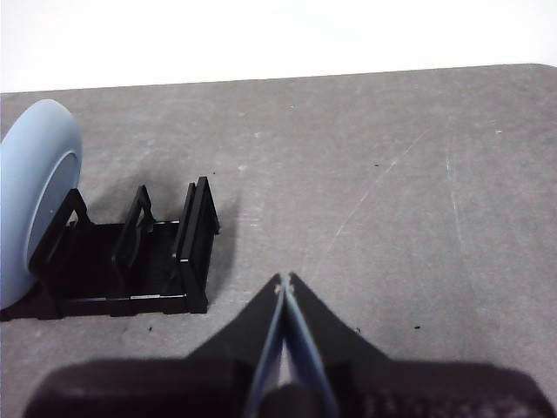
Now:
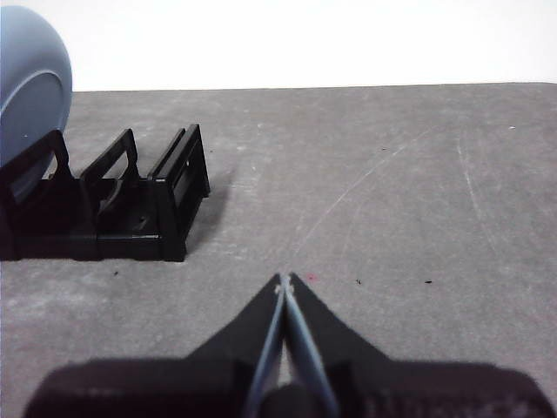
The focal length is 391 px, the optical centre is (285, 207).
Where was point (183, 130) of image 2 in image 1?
[193, 185]
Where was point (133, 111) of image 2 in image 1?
[130, 119]
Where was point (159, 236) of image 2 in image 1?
[184, 295]
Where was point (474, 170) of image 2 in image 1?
[461, 191]
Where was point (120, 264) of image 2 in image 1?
[152, 318]
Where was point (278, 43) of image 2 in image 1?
[268, 34]
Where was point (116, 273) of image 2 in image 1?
[150, 328]
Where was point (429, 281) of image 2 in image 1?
[418, 326]
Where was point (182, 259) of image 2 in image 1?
[205, 311]
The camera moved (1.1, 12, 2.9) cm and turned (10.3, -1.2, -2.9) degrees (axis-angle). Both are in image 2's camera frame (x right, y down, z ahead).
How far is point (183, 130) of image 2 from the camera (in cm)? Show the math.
Match in image 1: (193, 185)
Lens distortion: small
Without the rotation = (193, 185) rotated by (-10.3, 1.2, 2.9) degrees = (201, 251)
Disparity in y = 251 − 130 = 121 px
Pixels from centre = 251 − 207 = 44 px
Depth = (focal length × move down − pixels from centre × move ahead) ÷ disparity = (391 × 12 − 44 × 2.9) ÷ 121 = (4692 − 127.6) ÷ 121 = 4564.4 ÷ 121 = 37.7 cm
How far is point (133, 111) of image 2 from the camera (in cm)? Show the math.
Match in image 1: (130, 119)
Lens distortion: small
Without the rotation = (130, 119) rotated by (-10.3, 1.2, 2.9) degrees = (146, 184)
Disparity in y = 184 − 111 = 73 px
Pixels from centre = 184 − 207 = -23 px
Depth = (focal length × move down − pixels from centre × move ahead) ÷ disparity = (391 × 12 − (-23) × 2.9) ÷ 73 = (4692 − (-66.7)) ÷ 73 = 4758.7 ÷ 73 = 65.2 cm
